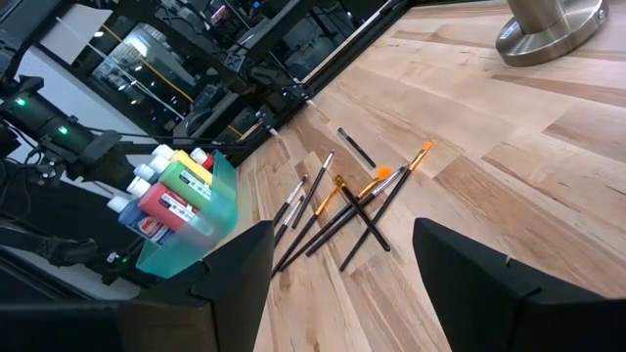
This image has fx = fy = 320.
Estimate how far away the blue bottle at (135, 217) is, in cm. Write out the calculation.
Physical size: about 11.4 cm
Edges: (113, 197), (165, 243)
Apparent size = sqrt((165 - 113)^2 + (243 - 197)^2) = 69 px
Distance = focal length * physical size / apparent size = 320 * 11.4 / 69 = 52.9 cm
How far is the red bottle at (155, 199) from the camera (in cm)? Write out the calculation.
Physical size: about 10.8 cm
Edges: (131, 183), (188, 221)
Apparent size = sqrt((188 - 131)^2 + (221 - 183)^2) = 69 px
Distance = focal length * physical size / apparent size = 320 * 10.8 / 69 = 50.1 cm
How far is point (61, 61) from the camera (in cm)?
326.1
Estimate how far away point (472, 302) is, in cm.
7.3
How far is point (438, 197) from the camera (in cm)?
30.0
